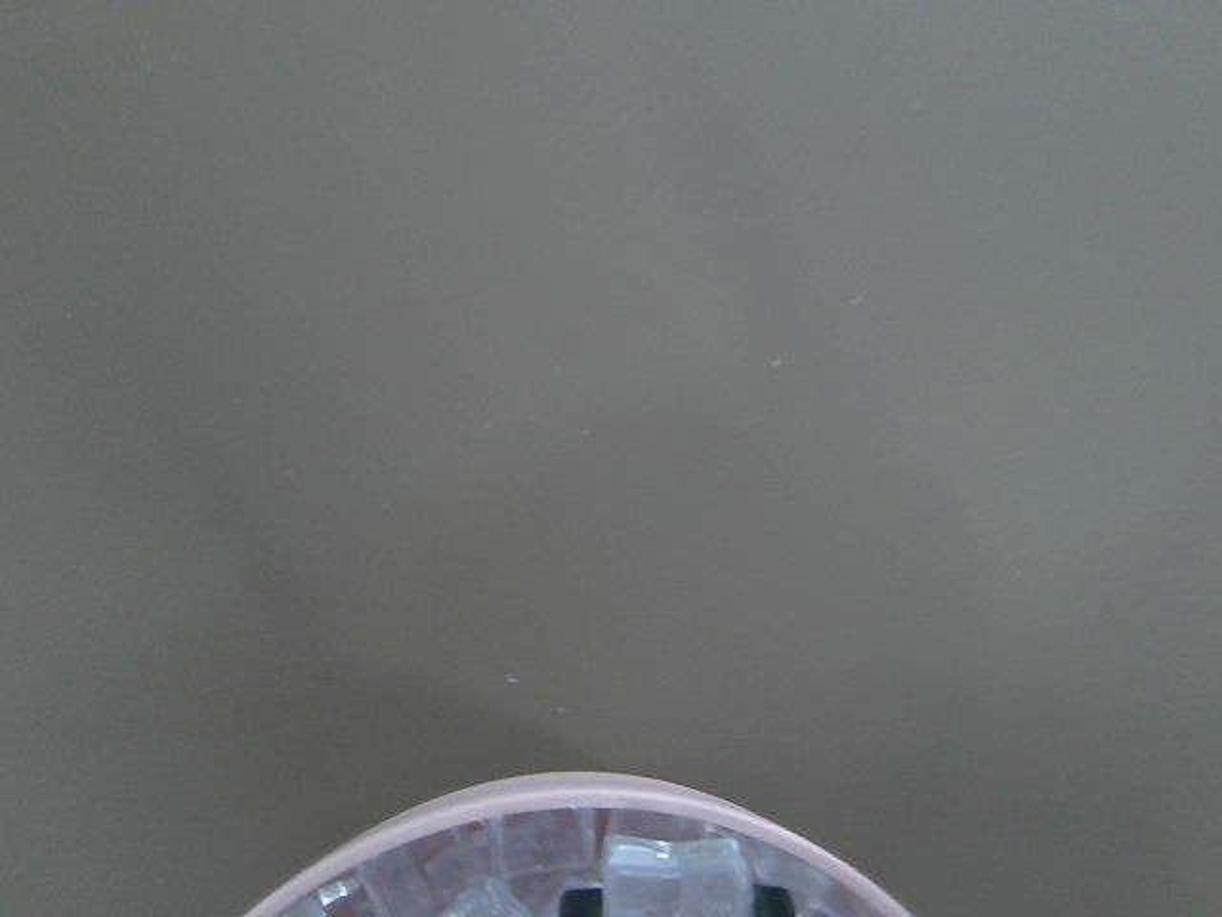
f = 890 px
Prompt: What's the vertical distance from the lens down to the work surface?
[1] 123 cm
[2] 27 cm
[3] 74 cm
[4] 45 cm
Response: 2

